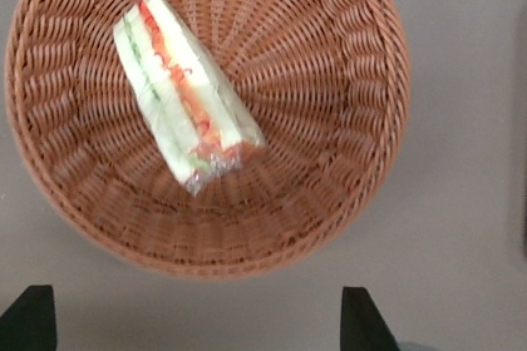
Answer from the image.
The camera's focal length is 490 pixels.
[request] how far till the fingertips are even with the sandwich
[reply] 14.9 cm
